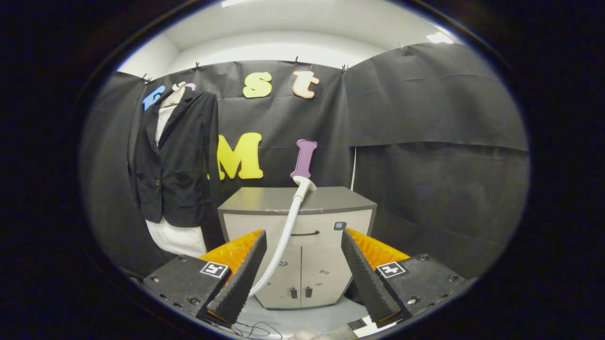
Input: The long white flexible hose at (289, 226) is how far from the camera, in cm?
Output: 36.4
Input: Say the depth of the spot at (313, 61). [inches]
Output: 32.2
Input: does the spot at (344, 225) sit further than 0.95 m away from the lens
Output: No
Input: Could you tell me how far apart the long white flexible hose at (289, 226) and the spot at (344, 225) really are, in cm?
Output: 21.3
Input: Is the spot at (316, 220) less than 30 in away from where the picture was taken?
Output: Yes
